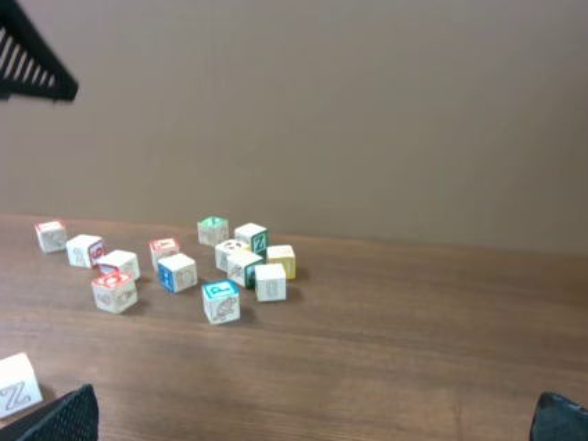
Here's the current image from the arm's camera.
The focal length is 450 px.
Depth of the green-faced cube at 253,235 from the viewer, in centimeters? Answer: It's about 55 centimeters away.
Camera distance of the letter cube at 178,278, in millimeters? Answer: Estimated at 482 millimeters.
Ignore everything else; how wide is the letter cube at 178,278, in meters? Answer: Somewhere near 0.04 meters.
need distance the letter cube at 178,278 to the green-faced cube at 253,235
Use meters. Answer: Somewhere around 0.11 meters.
